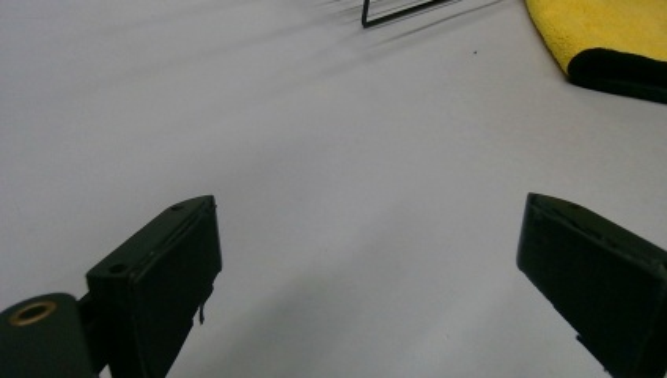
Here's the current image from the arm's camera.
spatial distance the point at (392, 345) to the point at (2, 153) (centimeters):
20.9
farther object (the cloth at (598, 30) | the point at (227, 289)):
cloth at (598, 30)
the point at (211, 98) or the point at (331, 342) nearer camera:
point at (331, 342)
